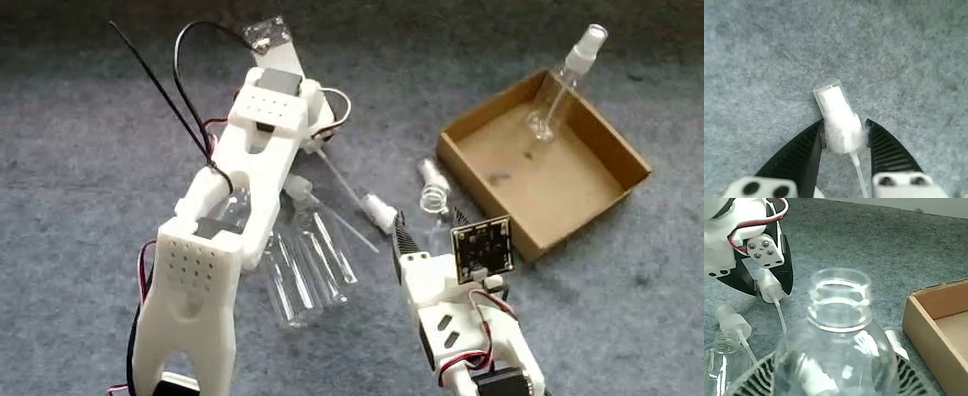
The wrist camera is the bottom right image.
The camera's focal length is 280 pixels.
<question>I'd like the distance from the camera to pixel <785, 230>. [cm] Answer in a sentence.</question>
<answer>It's about 38.2 centimetres away.</answer>
<question>I need to know which of pixel <746, 347> and pixel <743, 240> is farther from the camera. Tell me briefly.</question>
<answer>pixel <746, 347></answer>
<question>I want to know how far pixel <712, 322> is from the camera. [cm] Tell me briefly.</question>
<answer>About 26.1 centimetres.</answer>
